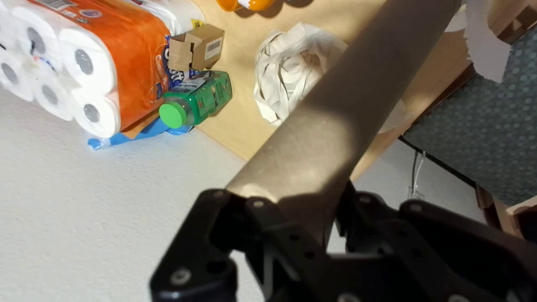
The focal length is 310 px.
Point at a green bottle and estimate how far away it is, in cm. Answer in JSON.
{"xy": [206, 98], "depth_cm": 69.9}
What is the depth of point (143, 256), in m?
0.644
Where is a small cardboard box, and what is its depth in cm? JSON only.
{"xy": [207, 46], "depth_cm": 68.6}
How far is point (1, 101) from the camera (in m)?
0.745
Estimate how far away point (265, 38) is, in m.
0.688
